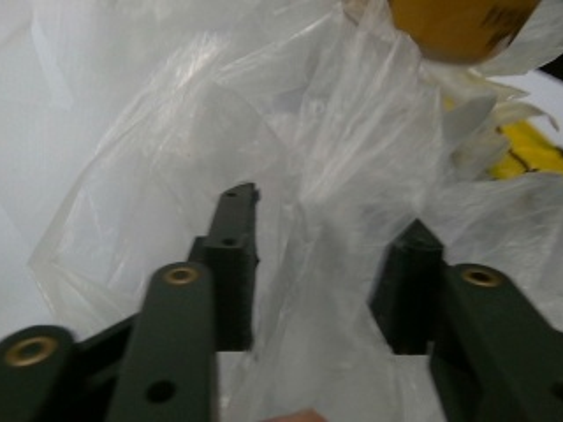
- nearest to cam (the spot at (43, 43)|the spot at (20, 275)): spot at (20, 275)
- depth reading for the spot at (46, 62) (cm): 19.2
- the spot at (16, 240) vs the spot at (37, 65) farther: spot at (37, 65)
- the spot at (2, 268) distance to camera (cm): 12.1
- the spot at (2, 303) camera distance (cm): 11.4
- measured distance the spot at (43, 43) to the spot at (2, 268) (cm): 14.1
